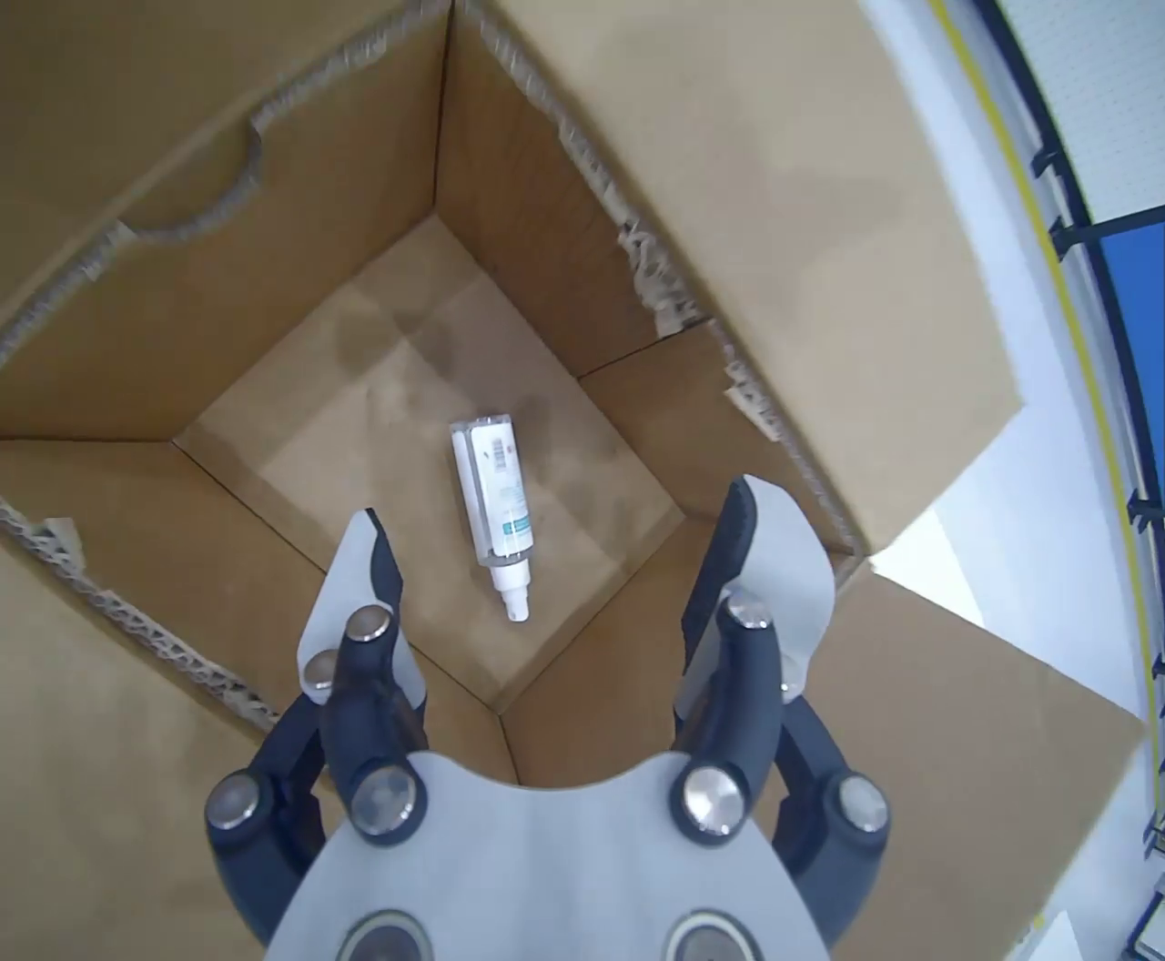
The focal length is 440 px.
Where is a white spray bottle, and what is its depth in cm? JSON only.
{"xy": [498, 511], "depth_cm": 28.0}
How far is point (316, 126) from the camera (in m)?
0.14
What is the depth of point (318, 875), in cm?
5.1
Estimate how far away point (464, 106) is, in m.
0.18
